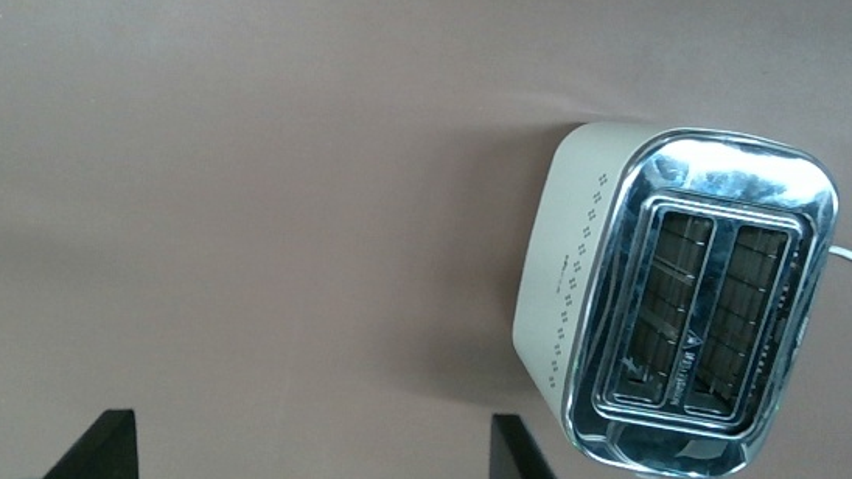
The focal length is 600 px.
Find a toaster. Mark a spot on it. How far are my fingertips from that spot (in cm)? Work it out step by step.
Where the fingertips would meet: pixel (318, 426), depth ≈ 16.4 cm
Toaster: pixel (681, 240), depth ≈ 42.5 cm
Forward = object depth − fingertip depth = 42.5 − 16.4 = 26.1 cm
Right of the fingertips ≈ 24.0 cm
Down from the fingertips ≈ -3.7 cm
Total distance = √(forward² + right² + down²) = √(26.1² + 24.0² + (-3.7)²) = 35.6 cm
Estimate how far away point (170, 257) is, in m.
0.589
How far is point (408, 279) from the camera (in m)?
0.590
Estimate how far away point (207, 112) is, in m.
0.566
